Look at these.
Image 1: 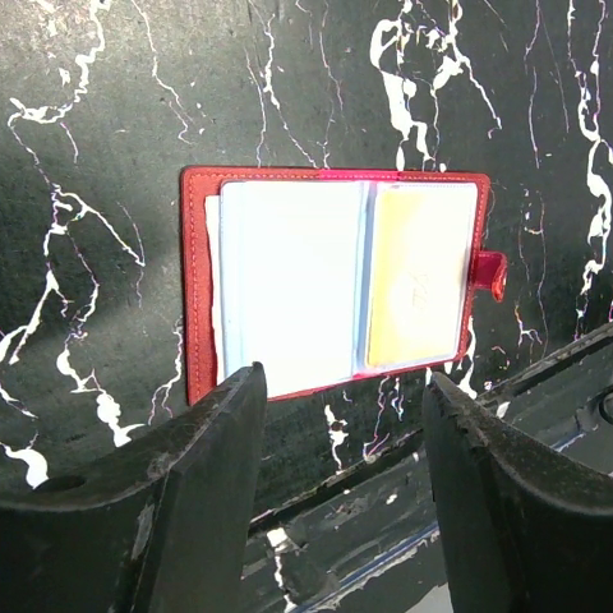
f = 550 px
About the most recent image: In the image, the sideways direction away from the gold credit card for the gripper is left.
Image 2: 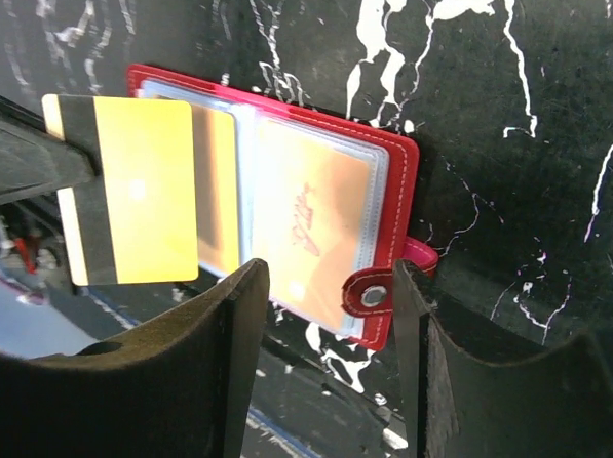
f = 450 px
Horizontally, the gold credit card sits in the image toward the left.
